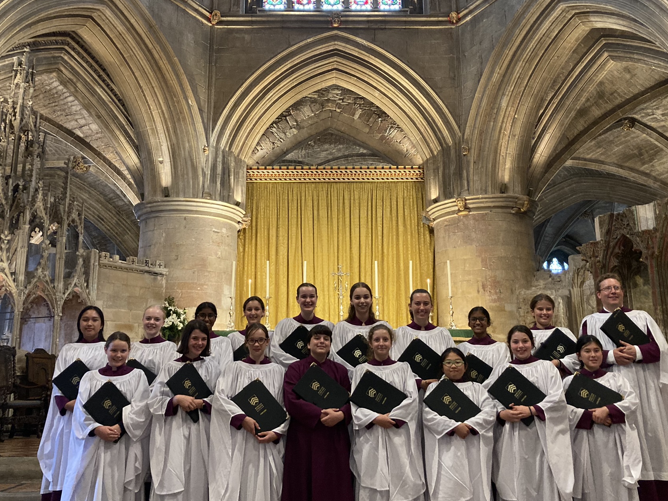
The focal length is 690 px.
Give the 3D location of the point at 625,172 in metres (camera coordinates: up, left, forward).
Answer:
(2.02, -7.56, 17.80)

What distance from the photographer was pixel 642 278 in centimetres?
1173

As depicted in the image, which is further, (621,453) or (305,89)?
(305,89)

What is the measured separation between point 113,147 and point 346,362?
12.5m

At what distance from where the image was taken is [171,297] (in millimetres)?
10972

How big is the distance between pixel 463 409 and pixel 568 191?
17.2m

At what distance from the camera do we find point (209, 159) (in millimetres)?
12664

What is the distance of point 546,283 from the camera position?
12276 mm

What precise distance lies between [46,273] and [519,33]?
871cm

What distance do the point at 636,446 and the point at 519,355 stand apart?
34.0 inches

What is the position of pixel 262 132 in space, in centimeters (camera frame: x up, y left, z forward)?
(235, 143, 1365)

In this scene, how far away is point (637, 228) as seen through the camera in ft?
36.0

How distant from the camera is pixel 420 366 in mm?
4643

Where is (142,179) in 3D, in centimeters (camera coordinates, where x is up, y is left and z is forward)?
(140, 376, 1349)

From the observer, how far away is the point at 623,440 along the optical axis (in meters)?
4.32

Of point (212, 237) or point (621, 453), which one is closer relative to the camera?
point (621, 453)

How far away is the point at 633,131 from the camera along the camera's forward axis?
1613cm

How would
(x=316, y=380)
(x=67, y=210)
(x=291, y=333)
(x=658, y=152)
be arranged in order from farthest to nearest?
(x=658, y=152) > (x=67, y=210) > (x=291, y=333) > (x=316, y=380)

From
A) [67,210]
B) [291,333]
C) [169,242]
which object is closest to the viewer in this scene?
[291,333]

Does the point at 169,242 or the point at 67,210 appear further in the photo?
the point at 169,242

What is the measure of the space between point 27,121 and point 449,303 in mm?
7155

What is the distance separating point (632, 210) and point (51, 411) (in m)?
9.35

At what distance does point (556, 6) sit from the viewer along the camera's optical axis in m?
11.5
